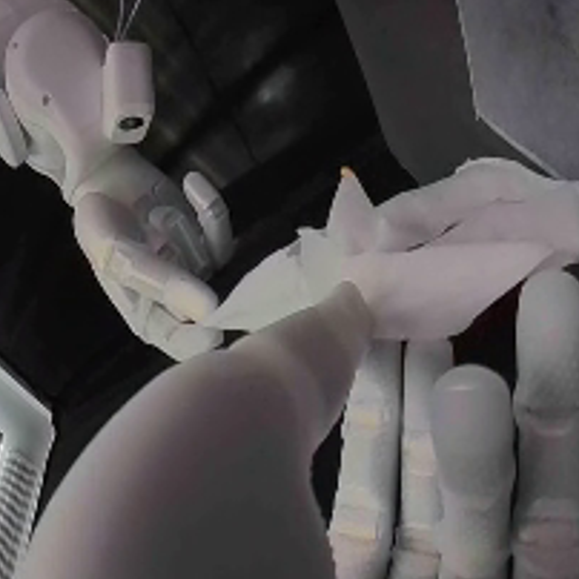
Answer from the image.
3D dist the surface at (454, 159) to the surface at (417, 98) (cm): 8.2
the surface at (571, 144) camera range (cm): 18.6
the surface at (460, 24) to the surface at (15, 537) dist (cm): 166.8
the surface at (417, 98) distance from viewpoint (cm): 43.5
camera-to-surface at (15, 296) distance (cm): 122.1
sensor-to-surface at (425, 15) distance (cm): 31.5
the surface at (460, 24) depth (cm): 26.3
the surface at (454, 159) vs the surface at (15, 537) farther: surface at (15, 537)
